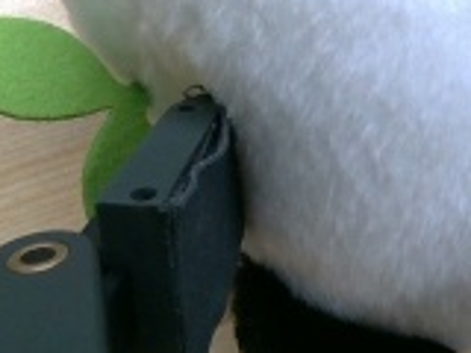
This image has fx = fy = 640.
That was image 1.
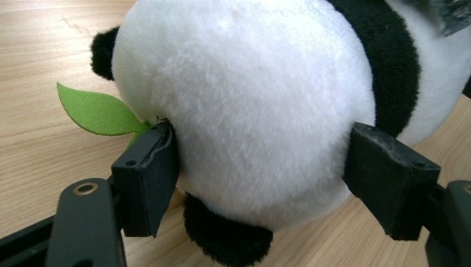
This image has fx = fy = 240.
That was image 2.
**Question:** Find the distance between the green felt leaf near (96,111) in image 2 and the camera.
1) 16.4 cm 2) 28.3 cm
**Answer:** 1

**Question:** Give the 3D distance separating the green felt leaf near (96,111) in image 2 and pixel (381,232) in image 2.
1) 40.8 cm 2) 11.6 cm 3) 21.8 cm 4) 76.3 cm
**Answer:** 3

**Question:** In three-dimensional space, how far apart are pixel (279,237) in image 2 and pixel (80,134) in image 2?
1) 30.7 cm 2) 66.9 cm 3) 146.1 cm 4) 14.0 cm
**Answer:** 4

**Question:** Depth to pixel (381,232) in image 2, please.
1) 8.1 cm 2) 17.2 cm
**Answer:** 2

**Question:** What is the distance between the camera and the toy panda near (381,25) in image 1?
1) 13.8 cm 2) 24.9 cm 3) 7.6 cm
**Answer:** 3

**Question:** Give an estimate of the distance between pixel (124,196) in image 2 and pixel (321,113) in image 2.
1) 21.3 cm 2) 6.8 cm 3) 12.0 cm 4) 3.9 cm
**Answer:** 2

